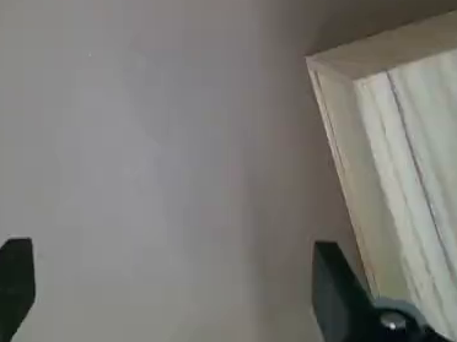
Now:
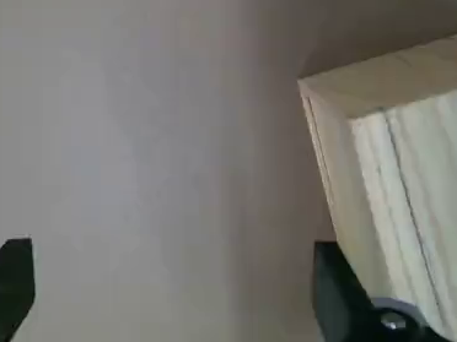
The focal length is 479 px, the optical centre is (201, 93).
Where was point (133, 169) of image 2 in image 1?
[145, 151]
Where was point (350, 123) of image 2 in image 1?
[354, 83]
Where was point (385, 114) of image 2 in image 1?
[388, 74]
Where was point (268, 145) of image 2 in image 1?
[277, 123]
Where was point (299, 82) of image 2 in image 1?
[307, 59]
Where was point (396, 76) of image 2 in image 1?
[400, 45]
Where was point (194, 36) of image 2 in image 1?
[202, 17]
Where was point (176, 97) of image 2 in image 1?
[185, 78]
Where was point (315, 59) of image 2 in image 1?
[321, 36]
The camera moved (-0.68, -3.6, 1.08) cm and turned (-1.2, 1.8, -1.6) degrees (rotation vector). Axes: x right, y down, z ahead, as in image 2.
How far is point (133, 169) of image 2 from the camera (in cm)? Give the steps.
Match in image 1: (145, 151)
Lens distortion: small
With the camera's turn undone = (145, 151) rotated by (1.2, -1.8, 1.6) degrees = (128, 139)
Disparity in y = 139 - 169 = -30 px
Pixels from centre = 139 - 93 = 46 px
Depth = (focal length * move down - pixels from centre * move ahead) / disparity = (479 * (-3.6) - 46 * 1.08) / (-30) = (-1724.4 - 49.68) / (-30) = -1774.08 / (-30) = 59.1 cm
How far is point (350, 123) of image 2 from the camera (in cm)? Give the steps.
Match in image 1: (354, 83)
Lens distortion: small
With the camera's turn undone = (354, 83) rotated by (1.2, -1.8, 1.6) degrees = (338, 77)
Disparity in y = 77 - 123 = -46 px
Pixels from centre = 77 - 93 = -16 px
Depth = (focal length * move down - pixels from centre * move ahead) / disparity = (479 * (-3.6) - (-16) * 1.08) / (-46) = (-1724.4 - (-17.28)) / (-46) = -1707.12 / (-46) = 37.1 cm
